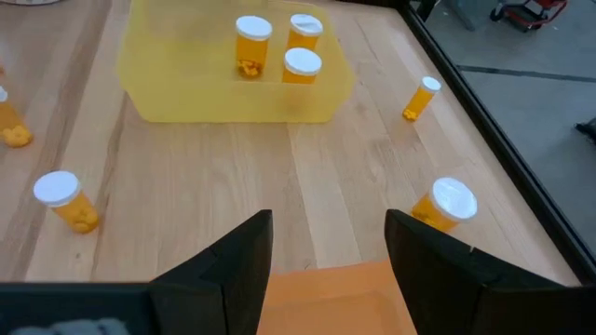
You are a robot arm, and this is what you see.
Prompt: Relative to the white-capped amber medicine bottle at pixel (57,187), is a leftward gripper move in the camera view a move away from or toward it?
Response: Toward

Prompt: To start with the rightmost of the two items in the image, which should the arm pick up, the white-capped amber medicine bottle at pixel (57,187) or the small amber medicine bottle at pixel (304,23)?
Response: The small amber medicine bottle

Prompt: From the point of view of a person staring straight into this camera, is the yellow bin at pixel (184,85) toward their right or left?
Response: Right

